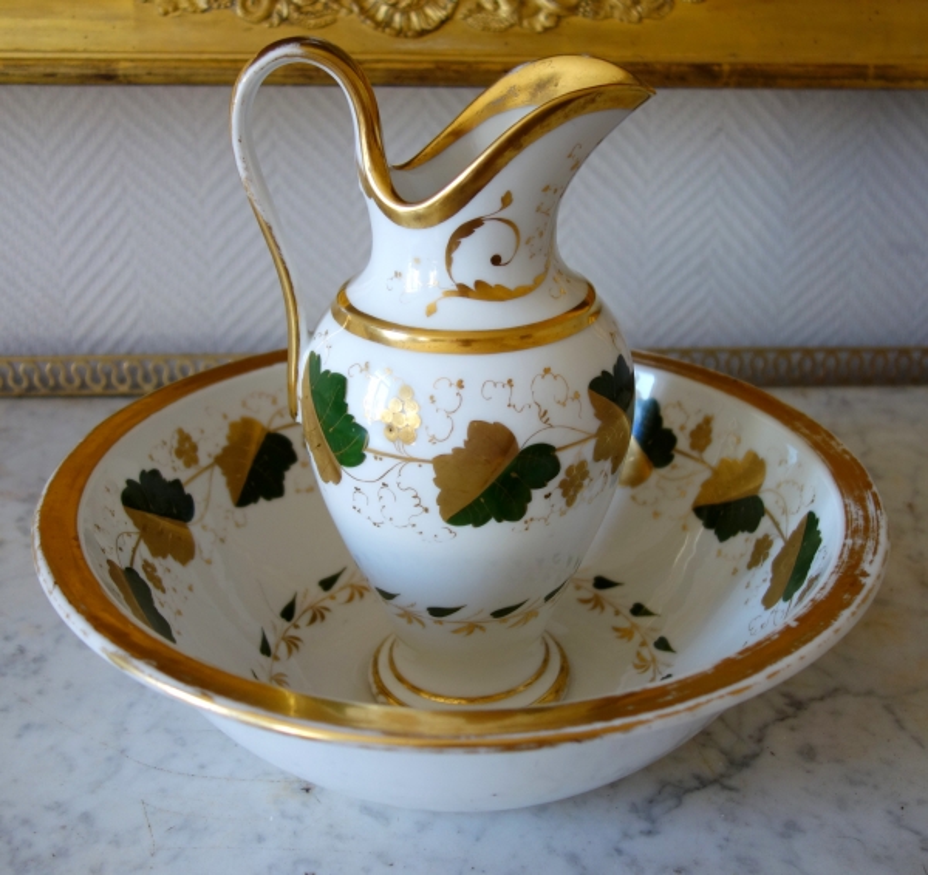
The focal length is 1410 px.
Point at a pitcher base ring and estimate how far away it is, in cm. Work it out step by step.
Location: (511, 697)
Endpoints: (370, 684), (568, 680)
Size in pixels = √((568 - 370)² + (684 - 680)²) = 198 px
True size ≈ 9.3 cm
Depth = focal length · true size / size in pixels = 1410 · 9.3 / 198 = 66.2 cm
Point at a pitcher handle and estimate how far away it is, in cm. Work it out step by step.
Location: (252, 167)
Endpoints: (290, 411), (308, 37)
Size in pixels = √((308 - 290)² + (411 - 37)²) = 374 px
True size ≈ 14.9 cm
Depth = focal length · true size / size in pixels = 1410 · 14.9 / 374 = 56.2 cm
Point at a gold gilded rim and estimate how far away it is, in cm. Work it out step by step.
Location: (455, 722)
Endpoints: (65, 611), (870, 599)
Size in pixels = √((870 - 65)² + (611 - 599)²) = 805 px
True size ≈ 29.1 cm
Depth = focal length · true size / size in pixels = 1410 · 29.1 / 805 = 51.0 cm
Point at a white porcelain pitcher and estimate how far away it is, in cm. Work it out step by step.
Location: (464, 377)
Endpoints: (455, 122), (474, 702)
Size in pixels = √((474 - 455)² + (702 - 122)²) = 580 px
True size ≈ 23.6 cm
Depth = focal length · true size / size in pixels = 1410 · 23.6 / 580 = 57.4 cm
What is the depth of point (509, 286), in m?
0.572
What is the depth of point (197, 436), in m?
0.741
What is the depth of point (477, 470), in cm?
56.1
